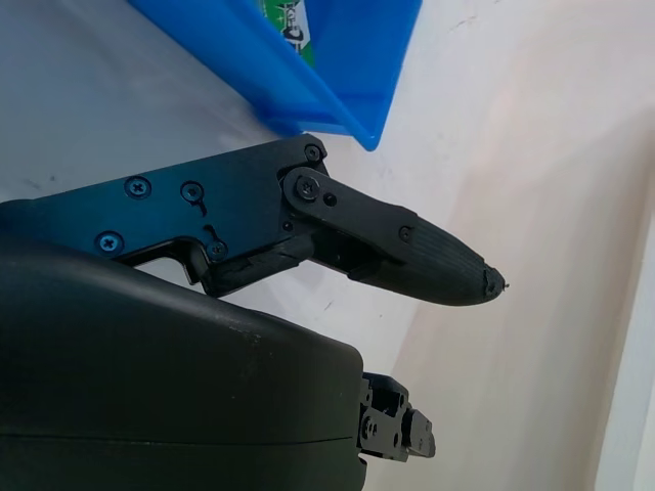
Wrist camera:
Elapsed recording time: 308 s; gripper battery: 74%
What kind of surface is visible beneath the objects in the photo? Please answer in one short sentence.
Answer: The surface is pale and whitish, with a beige area towards the right.
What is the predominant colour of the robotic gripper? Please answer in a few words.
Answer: Black
How far does the camera sit from the tray at (x=348, y=114), in mm?
Answer: 216 millimetres
How far is the point at (x=379, y=161) from me, looking through this camera, in mm?
Answer: 398 millimetres
In this picture, how far from the camera is the point at (x=276, y=259), in mm?
Answer: 86 millimetres
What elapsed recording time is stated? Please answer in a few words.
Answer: 308 s
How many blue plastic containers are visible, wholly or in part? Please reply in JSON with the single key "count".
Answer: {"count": 1}
what is distance of the point at (x=305, y=188) to the camera
In mm, please.
Answer: 86 millimetres
